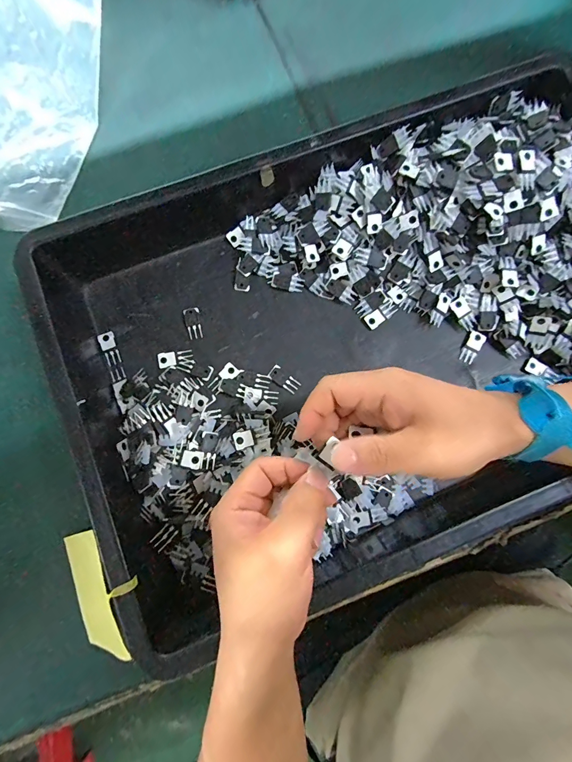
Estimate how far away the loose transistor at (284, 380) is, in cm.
35.2
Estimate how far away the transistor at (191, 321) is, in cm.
35.9
